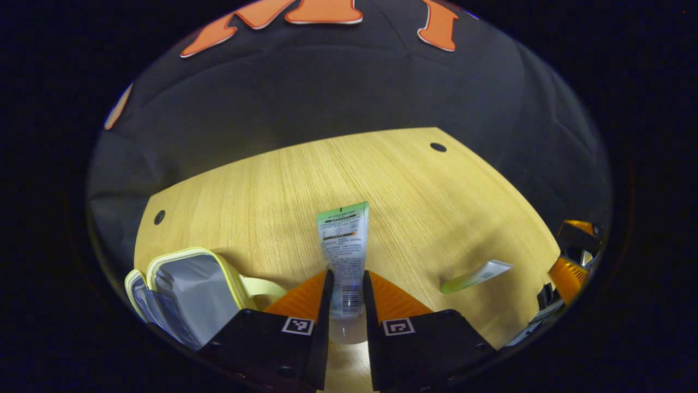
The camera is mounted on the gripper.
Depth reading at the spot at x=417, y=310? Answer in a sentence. Its depth is about 77 mm.
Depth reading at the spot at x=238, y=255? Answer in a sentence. Its depth is about 237 mm.
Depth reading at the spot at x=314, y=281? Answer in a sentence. Its depth is about 122 mm.
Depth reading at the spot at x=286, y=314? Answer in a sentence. Its depth is about 74 mm.
